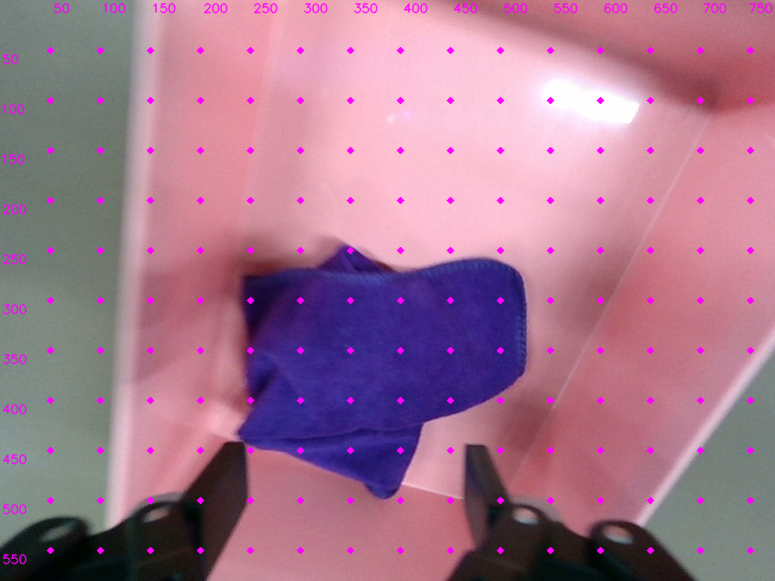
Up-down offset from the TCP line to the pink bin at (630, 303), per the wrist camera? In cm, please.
Jog 4.2 cm up.

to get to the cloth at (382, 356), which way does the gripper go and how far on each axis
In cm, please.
The fingertips need to go 0.7 cm right, 1.2 cm up and 10.3 cm forward.

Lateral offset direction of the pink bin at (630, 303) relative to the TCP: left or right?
Right, I think.

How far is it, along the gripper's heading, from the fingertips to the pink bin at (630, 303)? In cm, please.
10.2 cm more.

